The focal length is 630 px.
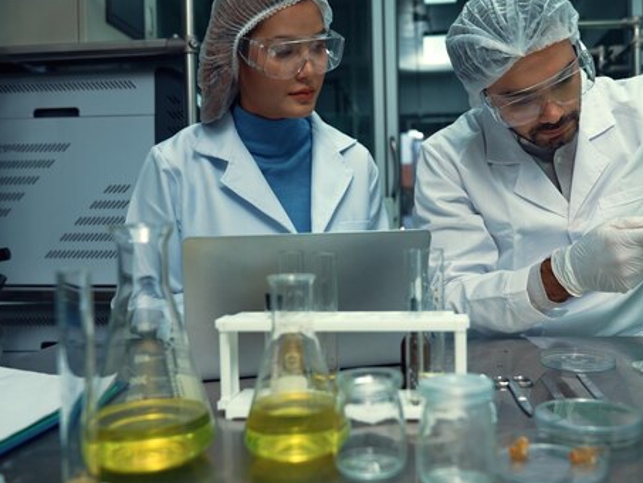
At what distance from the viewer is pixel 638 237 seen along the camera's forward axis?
3.53 ft

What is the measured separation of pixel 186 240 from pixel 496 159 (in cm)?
91

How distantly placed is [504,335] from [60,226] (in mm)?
1270

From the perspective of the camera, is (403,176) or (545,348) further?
(403,176)

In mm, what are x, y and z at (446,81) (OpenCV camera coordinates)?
(725, -926, 3629)

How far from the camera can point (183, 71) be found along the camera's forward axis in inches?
75.2

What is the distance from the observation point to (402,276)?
876 millimetres

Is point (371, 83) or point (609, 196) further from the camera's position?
point (371, 83)

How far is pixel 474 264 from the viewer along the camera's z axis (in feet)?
4.73

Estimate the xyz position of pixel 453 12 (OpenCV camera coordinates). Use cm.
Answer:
(76, -132, 360)

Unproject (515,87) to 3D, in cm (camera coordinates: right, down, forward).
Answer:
(41, -33, 132)

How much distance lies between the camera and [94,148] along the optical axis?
1.83 m

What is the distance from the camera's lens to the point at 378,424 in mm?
664

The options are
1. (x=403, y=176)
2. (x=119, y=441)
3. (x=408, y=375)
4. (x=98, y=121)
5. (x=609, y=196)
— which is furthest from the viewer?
(x=403, y=176)

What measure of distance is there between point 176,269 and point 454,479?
0.94 meters

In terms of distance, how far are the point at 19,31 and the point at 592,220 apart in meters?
1.74

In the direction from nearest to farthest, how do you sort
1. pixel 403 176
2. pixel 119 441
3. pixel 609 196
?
pixel 119 441, pixel 609 196, pixel 403 176

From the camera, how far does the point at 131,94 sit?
181 cm

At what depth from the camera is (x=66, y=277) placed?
49 centimetres

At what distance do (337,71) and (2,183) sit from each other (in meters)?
1.78

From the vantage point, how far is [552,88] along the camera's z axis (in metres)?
1.29

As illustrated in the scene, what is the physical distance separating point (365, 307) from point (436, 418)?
327 mm
